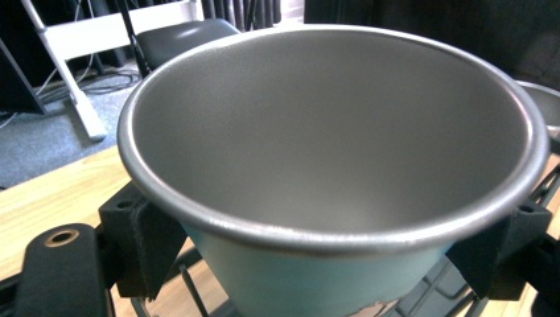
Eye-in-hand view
Camera-wise, the spot at <497, 61> or the spot at <32, 50>, which is closer? Answer: The spot at <497, 61>.
distance camera the spot at <17, 163> Answer: 1.24 m.
What's the depth of the spot at <102, 143> in this frame? Answer: 1.34 m.
The spot at <35, 86> — depth? Answer: 1.63 m.
Guess how far the spot at <241, 12> is from the lens. Answer: 2.08 m.
